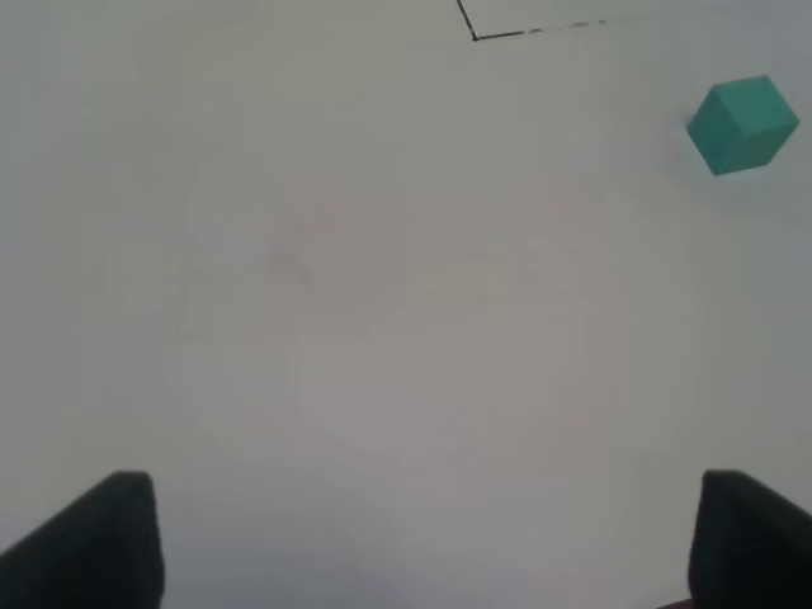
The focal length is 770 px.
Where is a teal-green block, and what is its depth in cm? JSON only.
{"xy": [742, 123], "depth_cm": 44.5}
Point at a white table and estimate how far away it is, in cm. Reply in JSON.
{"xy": [382, 254], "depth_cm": 42.2}
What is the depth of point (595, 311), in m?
0.416
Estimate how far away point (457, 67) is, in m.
0.494
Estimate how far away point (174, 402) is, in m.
0.370
